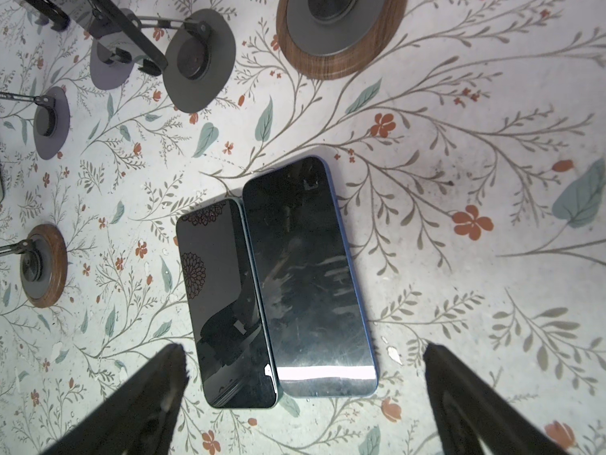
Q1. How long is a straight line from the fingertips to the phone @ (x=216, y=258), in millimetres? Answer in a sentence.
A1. The gap is 142 millimetres.

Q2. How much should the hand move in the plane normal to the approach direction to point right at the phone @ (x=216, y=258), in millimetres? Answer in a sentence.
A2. It's 73 millimetres left and 43 millimetres down.

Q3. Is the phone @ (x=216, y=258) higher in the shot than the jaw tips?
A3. Yes.

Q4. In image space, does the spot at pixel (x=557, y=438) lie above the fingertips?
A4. No.

